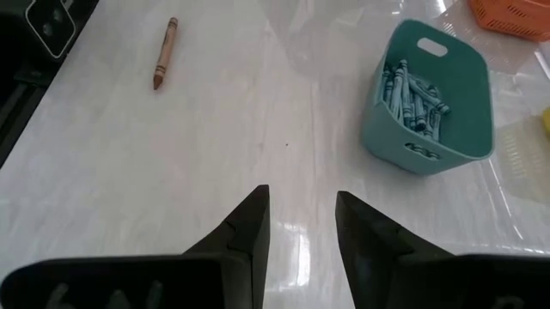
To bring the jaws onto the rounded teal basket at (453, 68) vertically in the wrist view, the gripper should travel 0.041 meters up.
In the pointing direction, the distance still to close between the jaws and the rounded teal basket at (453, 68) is 0.231 meters.
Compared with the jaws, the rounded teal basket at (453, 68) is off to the right.
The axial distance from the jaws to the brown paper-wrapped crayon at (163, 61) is 0.177 meters.
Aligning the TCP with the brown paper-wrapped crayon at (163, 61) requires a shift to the left.
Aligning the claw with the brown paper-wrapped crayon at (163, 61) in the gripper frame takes 0.119 meters left and 0.049 meters up.
